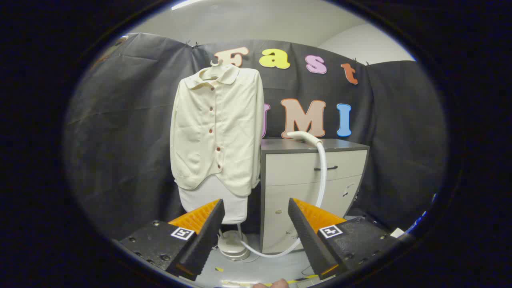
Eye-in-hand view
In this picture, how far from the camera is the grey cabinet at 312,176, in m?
0.508 m

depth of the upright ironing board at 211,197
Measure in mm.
529 mm

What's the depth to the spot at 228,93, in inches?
18.9 in

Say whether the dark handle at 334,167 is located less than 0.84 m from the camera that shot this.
yes

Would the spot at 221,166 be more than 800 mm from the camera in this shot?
no

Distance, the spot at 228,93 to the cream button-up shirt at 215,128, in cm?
17.0 cm

